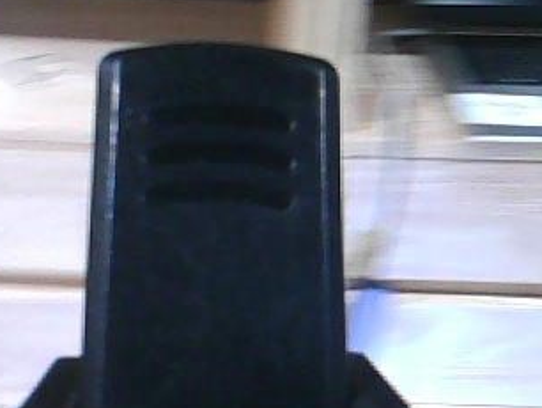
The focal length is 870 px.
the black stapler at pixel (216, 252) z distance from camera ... 10.9 centimeters
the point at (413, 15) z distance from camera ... 89.5 centimeters
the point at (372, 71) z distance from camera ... 81.8 centimeters
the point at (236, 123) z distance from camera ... 11.3 centimeters
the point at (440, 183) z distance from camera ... 65.6 centimeters
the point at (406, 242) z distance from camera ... 68.2 centimeters
